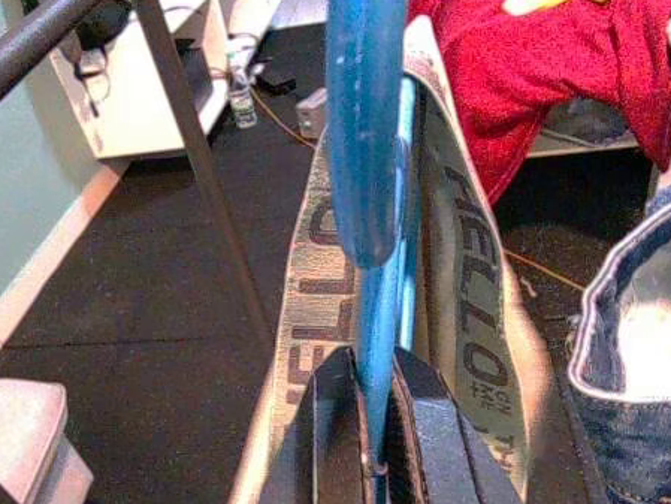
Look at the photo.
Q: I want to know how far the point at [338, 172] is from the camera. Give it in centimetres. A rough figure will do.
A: 7 cm
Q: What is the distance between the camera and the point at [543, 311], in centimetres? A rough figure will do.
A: 115 cm
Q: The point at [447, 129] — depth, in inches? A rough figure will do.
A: 6 in
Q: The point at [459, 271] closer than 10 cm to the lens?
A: no
